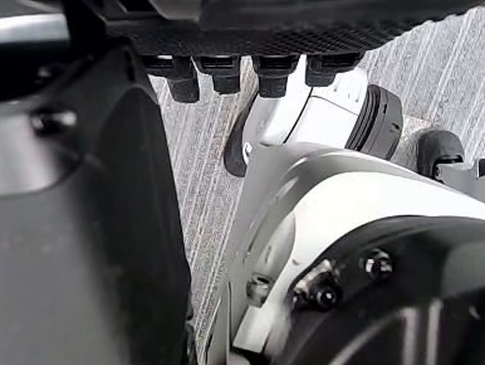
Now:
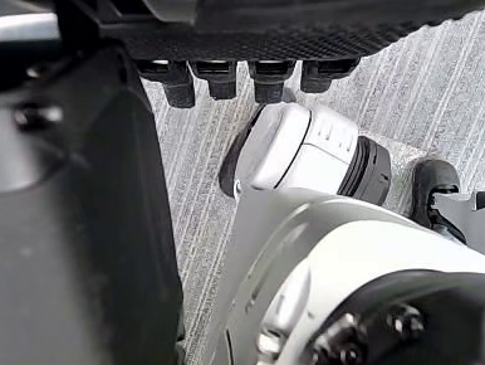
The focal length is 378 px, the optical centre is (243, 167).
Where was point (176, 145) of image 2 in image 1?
[179, 127]
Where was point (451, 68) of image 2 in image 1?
[455, 35]
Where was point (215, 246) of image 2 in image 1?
[222, 225]
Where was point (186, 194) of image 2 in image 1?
[191, 175]
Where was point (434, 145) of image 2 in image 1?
[438, 115]
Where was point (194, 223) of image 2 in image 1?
[200, 203]
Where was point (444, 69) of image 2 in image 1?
[447, 37]
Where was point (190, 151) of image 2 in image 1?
[193, 132]
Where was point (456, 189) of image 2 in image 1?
[460, 159]
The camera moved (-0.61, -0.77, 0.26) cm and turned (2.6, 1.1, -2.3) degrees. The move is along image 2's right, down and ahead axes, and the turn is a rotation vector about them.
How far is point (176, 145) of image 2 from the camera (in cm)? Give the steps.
Match in image 1: (179, 127)
Lens distortion: small
With the camera's turn undone = (179, 127) rotated by (-2.6, -1.1, 2.3) degrees = (173, 141)
Parallax in y = 141 - 145 = -4 px, too small to triangulate
Estimated depth ≈ 65.9 cm
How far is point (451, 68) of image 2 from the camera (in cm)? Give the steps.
Match in image 1: (455, 35)
Lens distortion: small
With the camera's turn undone = (455, 35) rotated by (-2.6, -1.1, 2.3) degrees = (447, 63)
Parallax in y = 63 - 68 = -5 px, too small to triangulate
Estimated depth ≈ 63.1 cm
